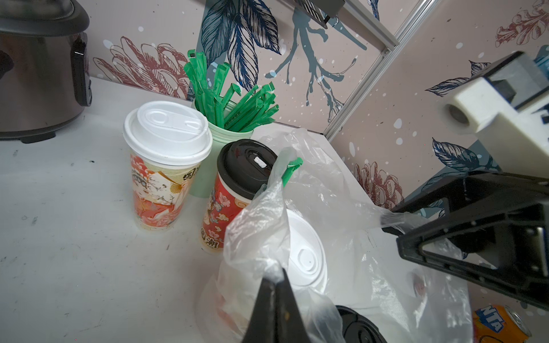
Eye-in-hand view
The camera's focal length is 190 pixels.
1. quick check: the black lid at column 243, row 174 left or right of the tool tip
left
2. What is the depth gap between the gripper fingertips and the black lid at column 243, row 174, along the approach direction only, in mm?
123
